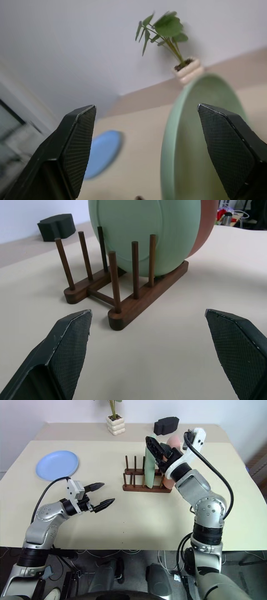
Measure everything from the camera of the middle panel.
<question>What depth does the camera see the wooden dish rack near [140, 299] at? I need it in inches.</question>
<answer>Approximately 8.9 inches.</answer>
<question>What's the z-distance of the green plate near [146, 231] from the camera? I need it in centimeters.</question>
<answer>That's 21.8 centimeters.</answer>
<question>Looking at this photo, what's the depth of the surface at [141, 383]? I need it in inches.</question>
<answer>Looks like 5.8 inches.</answer>
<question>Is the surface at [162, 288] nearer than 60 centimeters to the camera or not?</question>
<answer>Yep</answer>
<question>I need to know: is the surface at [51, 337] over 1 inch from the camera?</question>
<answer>Yep</answer>
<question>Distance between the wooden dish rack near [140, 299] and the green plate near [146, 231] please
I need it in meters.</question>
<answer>Around 0.091 meters, point to point.</answer>
